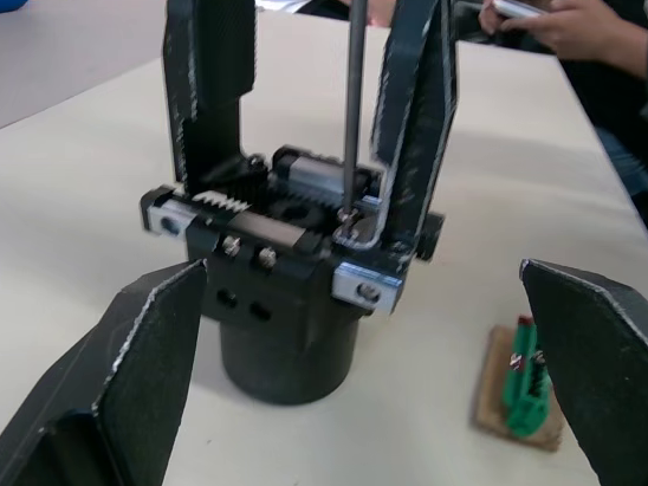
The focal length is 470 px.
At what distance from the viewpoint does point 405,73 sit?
92mm

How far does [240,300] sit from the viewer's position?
0.12 metres

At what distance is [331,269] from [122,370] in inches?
2.43

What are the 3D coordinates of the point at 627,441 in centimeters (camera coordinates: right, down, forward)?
(4.4, 2.9, 6.6)

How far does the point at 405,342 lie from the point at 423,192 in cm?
8.9

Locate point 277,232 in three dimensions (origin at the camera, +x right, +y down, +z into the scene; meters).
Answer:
(-0.012, -0.003, 0.119)

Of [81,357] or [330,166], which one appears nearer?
[81,357]

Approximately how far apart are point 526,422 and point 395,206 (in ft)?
0.29

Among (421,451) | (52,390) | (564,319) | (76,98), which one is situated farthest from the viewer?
(76,98)

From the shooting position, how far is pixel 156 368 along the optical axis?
7.3 centimetres

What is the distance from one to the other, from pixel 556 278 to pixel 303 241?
0.06 m

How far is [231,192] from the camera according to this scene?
141 millimetres

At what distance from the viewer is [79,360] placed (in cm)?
6.4

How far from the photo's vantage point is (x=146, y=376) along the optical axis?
69mm

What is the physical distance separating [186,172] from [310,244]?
0.139 ft

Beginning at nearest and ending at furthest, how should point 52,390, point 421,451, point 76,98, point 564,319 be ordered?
point 52,390
point 564,319
point 421,451
point 76,98

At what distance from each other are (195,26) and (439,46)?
5.5cm

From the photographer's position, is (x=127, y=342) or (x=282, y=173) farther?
(x=282, y=173)

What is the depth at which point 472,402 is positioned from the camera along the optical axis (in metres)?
0.16

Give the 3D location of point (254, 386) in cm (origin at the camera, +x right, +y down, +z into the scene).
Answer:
(-2.3, 4.7, 15.3)

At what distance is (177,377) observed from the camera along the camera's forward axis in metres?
0.08

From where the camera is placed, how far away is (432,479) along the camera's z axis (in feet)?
0.45

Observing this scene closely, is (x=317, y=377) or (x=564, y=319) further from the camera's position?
(x=317, y=377)
